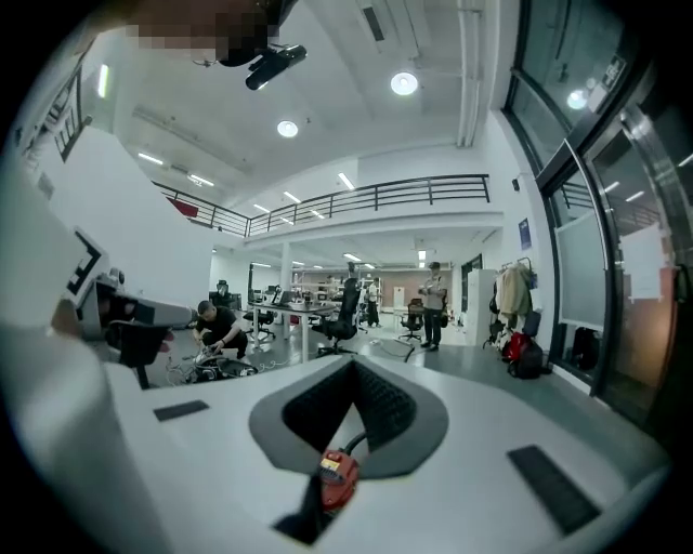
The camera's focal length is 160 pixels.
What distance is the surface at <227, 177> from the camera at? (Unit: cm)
592.3

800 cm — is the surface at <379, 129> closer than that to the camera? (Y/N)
Y.

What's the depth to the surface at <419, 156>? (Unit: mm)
3604

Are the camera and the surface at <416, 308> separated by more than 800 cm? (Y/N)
N.

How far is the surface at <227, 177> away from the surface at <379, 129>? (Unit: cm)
706.2

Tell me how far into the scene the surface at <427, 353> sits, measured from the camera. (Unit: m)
2.582

